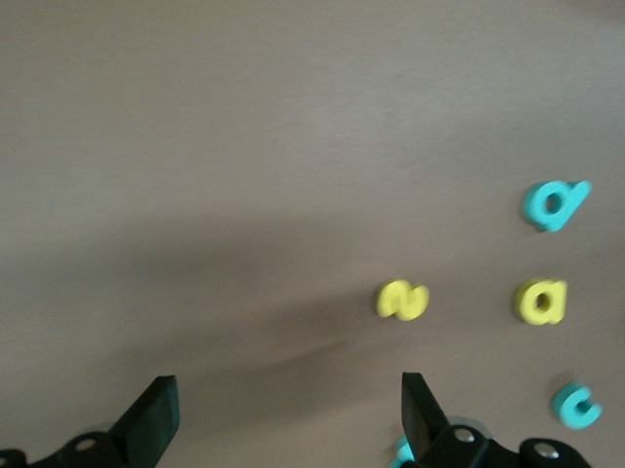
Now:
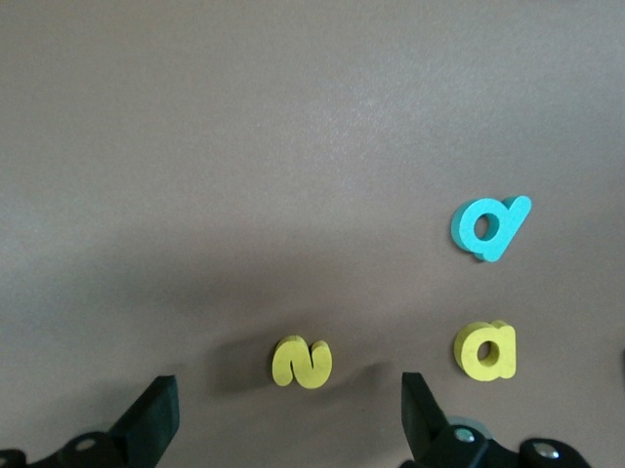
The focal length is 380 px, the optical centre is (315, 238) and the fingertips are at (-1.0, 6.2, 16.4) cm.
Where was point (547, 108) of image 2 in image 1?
[609, 111]
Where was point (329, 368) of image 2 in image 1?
[424, 304]
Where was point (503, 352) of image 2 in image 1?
[554, 302]
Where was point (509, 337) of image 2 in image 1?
[561, 291]
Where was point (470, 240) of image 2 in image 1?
[538, 213]
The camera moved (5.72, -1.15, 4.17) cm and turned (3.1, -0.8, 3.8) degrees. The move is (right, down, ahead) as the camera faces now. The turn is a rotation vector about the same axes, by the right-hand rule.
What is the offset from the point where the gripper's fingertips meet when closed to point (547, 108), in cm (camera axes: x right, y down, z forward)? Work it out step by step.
Match in image 1: (609, 111)
Lens distortion: small
Corrected for the turn = (609, 111) rotated by (-3.1, 0.8, -3.8) degrees = (604, 113)
Disparity in x = 604 - 547 = 57 px
Pixels from centre = 604 - 315 = 289 px
Depth = (focal length · move right - pixels from centre · move ahead) / disparity = (380 · 5.72 - 289 · 4.17) / 57 = (2173.6 - 1205.13) / 57 = 968.47 / 57 = 17.0 cm
Right of the camera ≈ 10.5 cm
Down from the camera ≈ -5.9 cm
Offset = (right, down, depth) - fingertips = (10.5, -5.9, 17.0) - (-1.0, 6.2, 16.4) = (11.5, -12.1, 0.6) cm
Would closing now pinch that exact spot? no
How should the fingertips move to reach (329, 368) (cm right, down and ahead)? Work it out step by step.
Match in image 1: (424, 304)
Lens distortion: small
Corrected for the turn = (424, 304) rotated by (-3.1, 0.8, -3.8) degrees = (436, 318)
Disparity in x = 436 - 329 = 107 px
Pixels from centre = 436 - 315 = 121 px
Depth = (focal length · move right - pixels from centre · move ahead) / disparity = (380 · 5.72 - 121 · 4.17) / 107 = (2173.6 - 504.57) / 107 = 1669.03 / 107 = 15.6 cm
Right of the camera = (x - centre x) · depth / focal length = (329 - 315) · 15.6 / 380 = 0.6 cm
Down from the camera = (y - centre y) · depth / focal length = (368 - 238) · 15.6 / 380 = 5.3 cm
Offset = (right, down, depth) - fingertips = (0.6, 5.3, 15.6) - (-1.0, 6.2, 16.4) = (1.6, -0.9, -0.8) cm
Would closing now pinch that exact spot? yes
